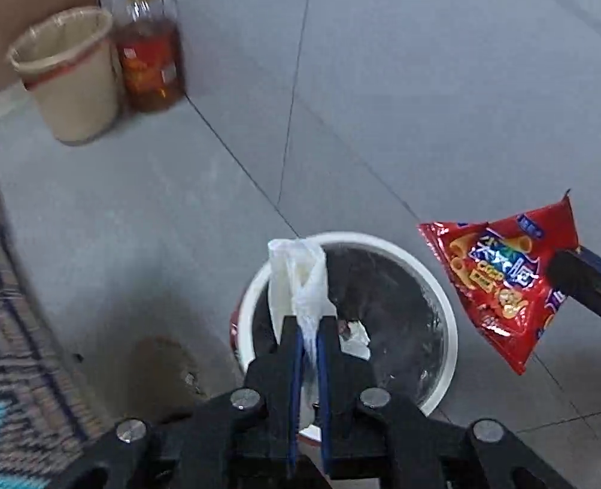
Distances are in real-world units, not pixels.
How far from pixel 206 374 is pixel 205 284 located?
0.17m

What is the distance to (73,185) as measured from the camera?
76.1 cm

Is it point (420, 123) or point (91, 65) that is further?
point (91, 65)

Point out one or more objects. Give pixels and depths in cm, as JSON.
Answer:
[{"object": "white crumpled tissue", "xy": [298, 282], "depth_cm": 12.2}, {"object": "white-rimmed bin", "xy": [442, 306], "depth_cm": 41.8}]

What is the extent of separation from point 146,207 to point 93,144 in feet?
0.91

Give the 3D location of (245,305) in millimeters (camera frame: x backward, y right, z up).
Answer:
(-394, -60, -66)

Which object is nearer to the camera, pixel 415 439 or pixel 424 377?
pixel 415 439

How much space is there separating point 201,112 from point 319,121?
526 mm

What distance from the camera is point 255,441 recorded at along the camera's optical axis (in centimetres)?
7.3

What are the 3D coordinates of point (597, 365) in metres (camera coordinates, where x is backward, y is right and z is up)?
(-0.282, 0.314, -0.133)

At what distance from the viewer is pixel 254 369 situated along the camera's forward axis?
9.8cm

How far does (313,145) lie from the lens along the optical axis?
21.61 inches

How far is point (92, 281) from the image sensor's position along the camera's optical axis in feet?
2.16

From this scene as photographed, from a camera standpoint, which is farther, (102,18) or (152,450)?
(102,18)

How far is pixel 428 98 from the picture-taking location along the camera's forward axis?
0.33 metres

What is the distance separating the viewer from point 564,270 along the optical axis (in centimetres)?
13.6

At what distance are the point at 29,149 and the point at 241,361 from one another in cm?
89.6

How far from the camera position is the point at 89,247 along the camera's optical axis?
2.277 feet
